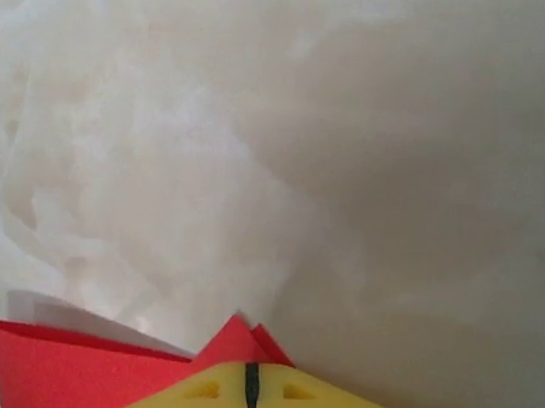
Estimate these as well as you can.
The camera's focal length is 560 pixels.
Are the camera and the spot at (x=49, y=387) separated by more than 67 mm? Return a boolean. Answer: True
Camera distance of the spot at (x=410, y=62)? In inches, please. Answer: 2.9
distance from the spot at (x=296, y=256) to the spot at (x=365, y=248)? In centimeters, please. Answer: 1.2
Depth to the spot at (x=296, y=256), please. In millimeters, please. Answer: 89
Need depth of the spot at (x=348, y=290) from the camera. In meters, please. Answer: 0.085
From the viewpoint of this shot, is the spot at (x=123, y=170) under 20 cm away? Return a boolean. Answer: True
